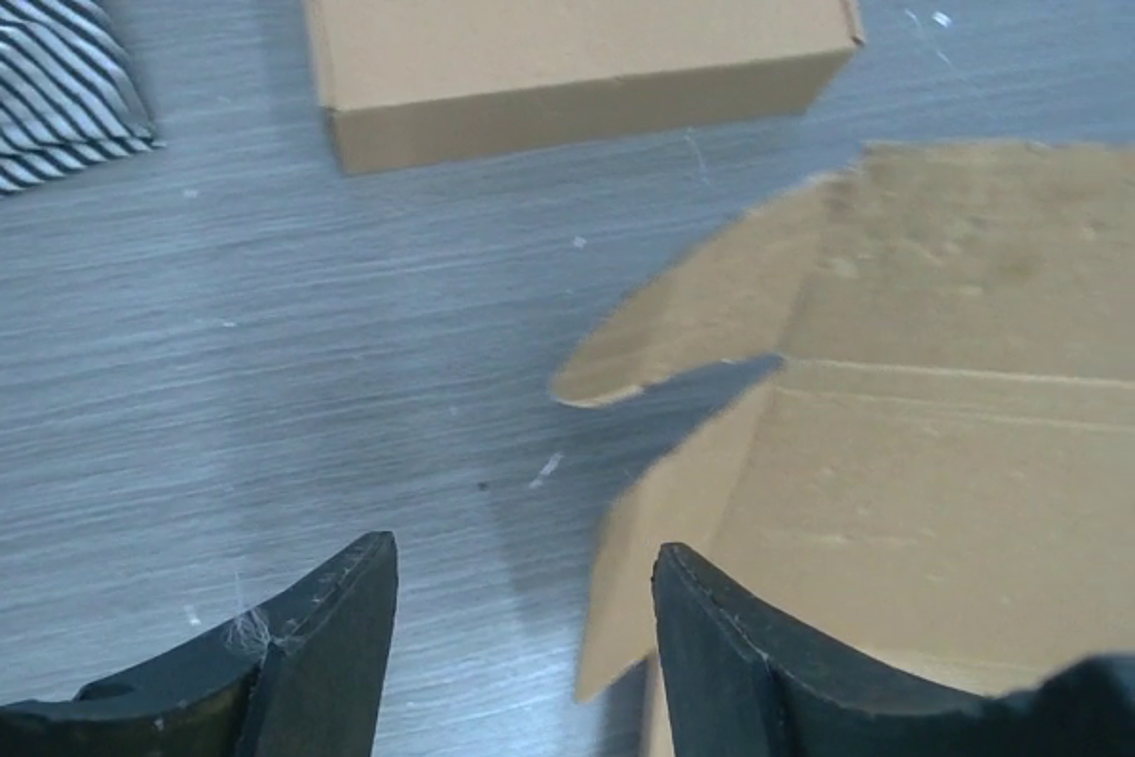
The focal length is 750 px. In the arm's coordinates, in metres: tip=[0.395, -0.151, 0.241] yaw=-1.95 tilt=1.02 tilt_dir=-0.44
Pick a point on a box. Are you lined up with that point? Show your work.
Box: at (424, 80)
Going straight down, the gripper lands at: (472, 551)
Error right in the image ≈ -0.029 m
Error up in the image ≈ 0.209 m
Image right, in the arm's axes = (cos(yaw), sin(yaw)) = (cos(-1.95), sin(-1.95)) = (-0.370, -0.929)
Image up, in the arm's axes = (-sin(yaw), cos(yaw)) = (0.929, -0.370)
Move = error right · image right + error up · image up = -0.029 · (-0.370, -0.929) + 0.209 · (0.929, -0.370) = (0.205, -0.050) m
New position = tip + move = (0.395, -0.151) + (0.205, -0.050) = (0.600, -0.201) m
Distance to move = √(0.205² + (-0.050)²) = 0.211 m
Lined up (within 0.02 m)? 0.211 ≥ 0.02, so no
